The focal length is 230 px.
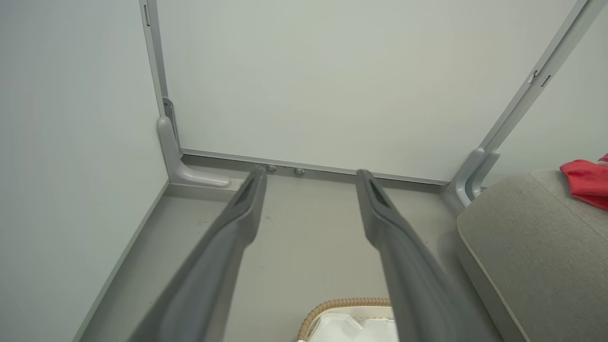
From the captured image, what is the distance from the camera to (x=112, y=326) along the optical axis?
406mm

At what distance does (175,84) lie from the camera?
585mm

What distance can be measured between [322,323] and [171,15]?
0.68m

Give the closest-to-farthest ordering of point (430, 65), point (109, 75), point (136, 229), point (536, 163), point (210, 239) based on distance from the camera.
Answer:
point (210, 239)
point (109, 75)
point (136, 229)
point (430, 65)
point (536, 163)

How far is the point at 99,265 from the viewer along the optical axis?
0.37 m

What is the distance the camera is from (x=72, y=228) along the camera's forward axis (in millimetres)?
304

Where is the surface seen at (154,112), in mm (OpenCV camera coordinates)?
(-318, -110, 483)

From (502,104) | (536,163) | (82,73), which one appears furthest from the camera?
(536,163)

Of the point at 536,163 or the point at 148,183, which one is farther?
the point at 536,163

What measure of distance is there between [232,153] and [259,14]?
394 mm

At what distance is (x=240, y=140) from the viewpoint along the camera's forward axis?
0.70 metres

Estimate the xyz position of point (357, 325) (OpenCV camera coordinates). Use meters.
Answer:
(0.093, 0.279, 0.392)

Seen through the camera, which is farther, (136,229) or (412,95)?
(412,95)

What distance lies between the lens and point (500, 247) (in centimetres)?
49.1

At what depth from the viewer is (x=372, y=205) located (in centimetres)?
8.5

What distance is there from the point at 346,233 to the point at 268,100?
1.455 feet

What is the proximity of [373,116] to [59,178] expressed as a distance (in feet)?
2.18

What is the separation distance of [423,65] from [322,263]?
57.5 centimetres

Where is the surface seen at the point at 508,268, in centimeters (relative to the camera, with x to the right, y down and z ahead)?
(43.2, 22.0, 46.7)

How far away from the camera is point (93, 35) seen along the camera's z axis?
292mm

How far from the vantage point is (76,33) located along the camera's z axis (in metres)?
0.26

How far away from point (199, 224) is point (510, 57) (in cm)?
94.3
